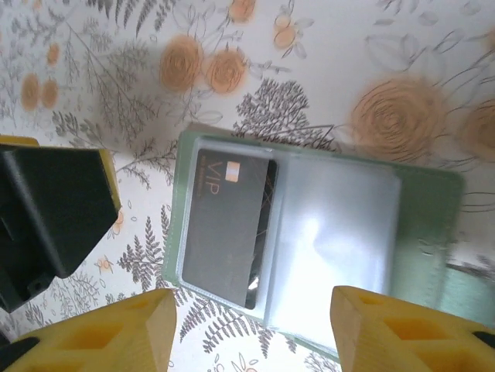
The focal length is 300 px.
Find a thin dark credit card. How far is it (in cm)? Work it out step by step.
Position in the image: (234, 184)
Opposite edges: (216, 294), (238, 154)
Size in the image = √((238 - 216)² + (294 - 154)²) = 142 px
Real size ≈ 8.5 cm
Depth = focal length · real size / size in the image = 300 · 8.5 / 142 = 18.0 cm
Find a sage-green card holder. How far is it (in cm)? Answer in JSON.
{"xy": [428, 199], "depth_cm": 13.5}
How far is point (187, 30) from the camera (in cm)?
20.8
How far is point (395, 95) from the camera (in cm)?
14.2
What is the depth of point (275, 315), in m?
0.171
